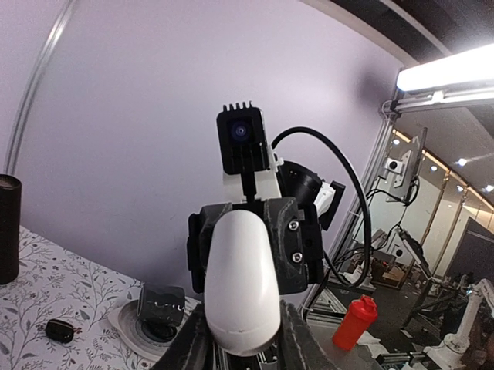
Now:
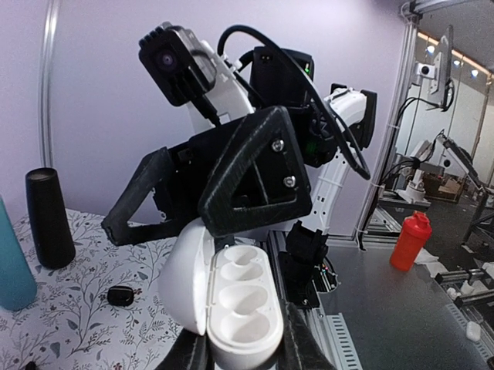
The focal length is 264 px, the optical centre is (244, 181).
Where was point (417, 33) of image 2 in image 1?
[392, 130]
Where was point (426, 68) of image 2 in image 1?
[394, 164]
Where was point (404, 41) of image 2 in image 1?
[379, 135]
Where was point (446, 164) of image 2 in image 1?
[398, 254]
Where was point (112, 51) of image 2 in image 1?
[105, 80]
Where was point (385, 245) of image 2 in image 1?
[328, 324]
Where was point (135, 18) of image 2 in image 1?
[137, 55]
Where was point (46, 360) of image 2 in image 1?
out of view
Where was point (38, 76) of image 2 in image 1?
[27, 79]
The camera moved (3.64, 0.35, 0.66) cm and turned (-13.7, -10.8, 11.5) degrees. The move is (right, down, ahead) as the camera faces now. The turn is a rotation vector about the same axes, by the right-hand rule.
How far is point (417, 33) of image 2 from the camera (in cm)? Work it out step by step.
Match in image 1: (392, 130)
Lens distortion: too large to triangulate
Depth ≈ 55.1 cm
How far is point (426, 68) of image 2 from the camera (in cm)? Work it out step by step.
Match in image 1: (394, 164)
Lens distortion: too large to triangulate
Depth ≈ 57.4 cm
